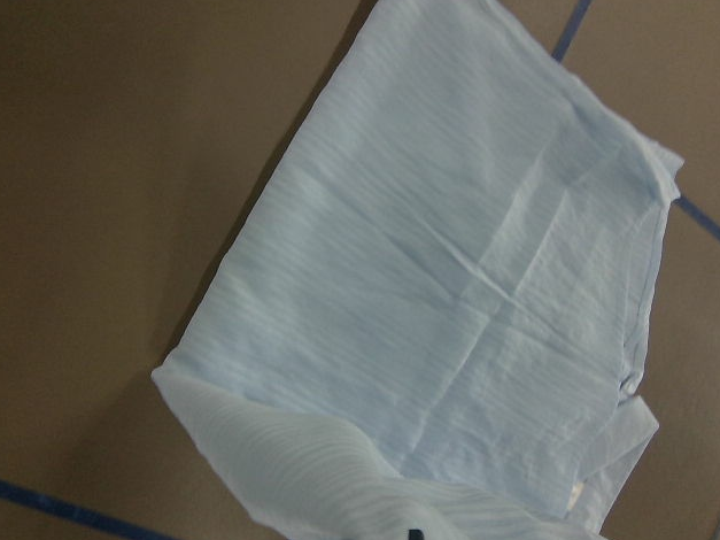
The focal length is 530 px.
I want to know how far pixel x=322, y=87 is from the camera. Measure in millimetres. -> Somewhere near 341 millimetres.
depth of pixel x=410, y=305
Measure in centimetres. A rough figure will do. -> Looks like 37 centimetres.
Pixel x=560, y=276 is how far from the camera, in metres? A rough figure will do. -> 0.41 metres or so.
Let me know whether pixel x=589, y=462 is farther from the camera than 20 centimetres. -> Yes.
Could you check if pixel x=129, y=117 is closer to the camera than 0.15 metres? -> No.
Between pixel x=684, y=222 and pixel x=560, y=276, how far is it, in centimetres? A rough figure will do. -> Estimated: 13 centimetres.
